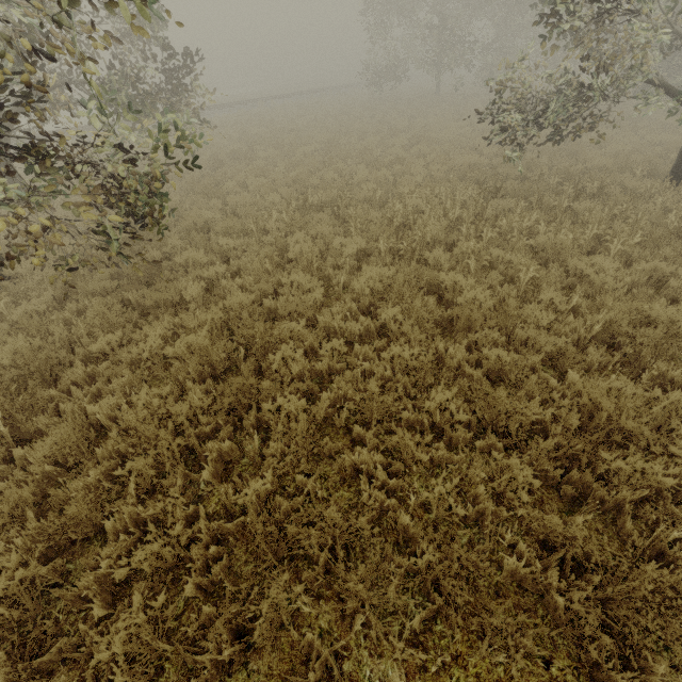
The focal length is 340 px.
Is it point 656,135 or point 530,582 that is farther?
point 656,135

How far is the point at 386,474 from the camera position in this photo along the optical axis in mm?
3412

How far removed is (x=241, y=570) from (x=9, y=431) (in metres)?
3.50

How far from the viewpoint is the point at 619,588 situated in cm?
255

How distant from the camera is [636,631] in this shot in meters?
2.42

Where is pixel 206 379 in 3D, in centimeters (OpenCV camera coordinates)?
(-200, 58, 506)

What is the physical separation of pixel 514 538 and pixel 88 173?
717 centimetres

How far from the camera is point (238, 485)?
140 inches

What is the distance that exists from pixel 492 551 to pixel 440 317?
3504 mm

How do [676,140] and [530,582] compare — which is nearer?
[530,582]

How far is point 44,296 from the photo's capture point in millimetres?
6680

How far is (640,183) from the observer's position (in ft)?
29.9

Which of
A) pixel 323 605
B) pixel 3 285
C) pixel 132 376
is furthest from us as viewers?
pixel 3 285

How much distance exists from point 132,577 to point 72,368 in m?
3.40

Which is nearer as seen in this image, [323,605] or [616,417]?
[323,605]

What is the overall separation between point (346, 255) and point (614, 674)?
678cm

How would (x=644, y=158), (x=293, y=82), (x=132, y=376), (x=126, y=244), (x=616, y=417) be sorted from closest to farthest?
(x=616, y=417) < (x=132, y=376) < (x=126, y=244) < (x=644, y=158) < (x=293, y=82)

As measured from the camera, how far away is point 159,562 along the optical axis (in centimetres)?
299

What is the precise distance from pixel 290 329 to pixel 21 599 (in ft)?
12.4

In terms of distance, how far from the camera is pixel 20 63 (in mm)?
6520

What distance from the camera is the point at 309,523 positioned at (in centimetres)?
347
